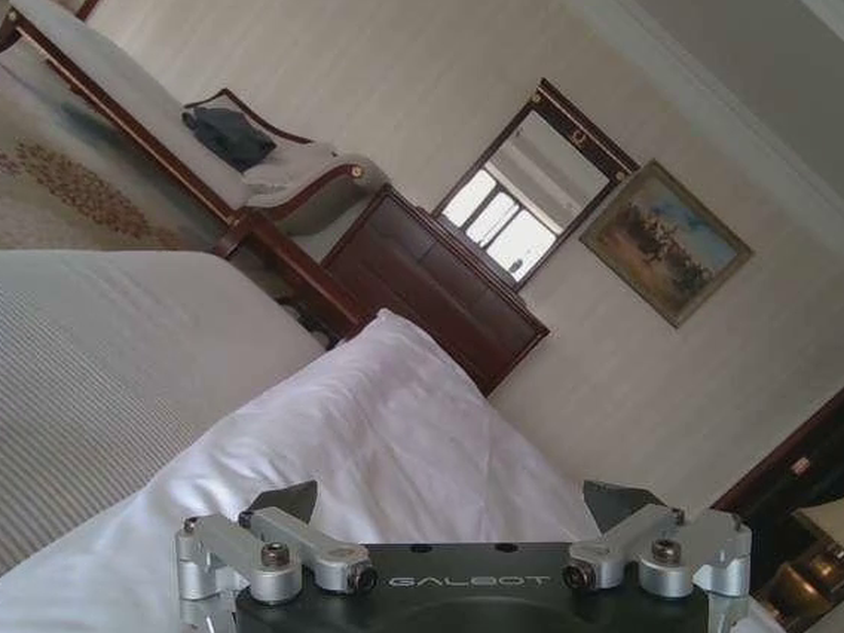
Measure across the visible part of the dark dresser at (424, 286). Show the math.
Real size ≈ 112.4 cm
Endpoints: (354, 226), (516, 363)
Size in pixels = √((516 − 354)² + (363 − 226)²) = 212 px
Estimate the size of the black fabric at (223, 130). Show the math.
Real size ≈ 40.7 cm
Endpoints: (199, 107), (259, 163)
Size in pixels = √((259 − 199)² + (163 − 107)²) = 82 px
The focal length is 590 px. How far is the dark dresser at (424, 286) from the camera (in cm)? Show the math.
Depth = focal length × real size / size in pixels = 590 × 112.4 / 212 = 312.8 cm
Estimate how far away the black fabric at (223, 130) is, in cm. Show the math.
Depth = focal length × real size / size in pixels = 590 × 40.7 / 82 = 292.8 cm
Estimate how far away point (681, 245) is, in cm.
339.9
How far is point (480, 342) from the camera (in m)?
3.128
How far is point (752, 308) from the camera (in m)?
3.429
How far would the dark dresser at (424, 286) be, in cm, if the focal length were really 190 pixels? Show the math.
Depth = focal length × real size / size in pixels = 190 × 112.4 / 212 = 100.7 cm
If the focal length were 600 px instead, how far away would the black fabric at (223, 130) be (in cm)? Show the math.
Depth = focal length × real size / size in pixels = 600 × 40.7 / 82 = 297.8 cm
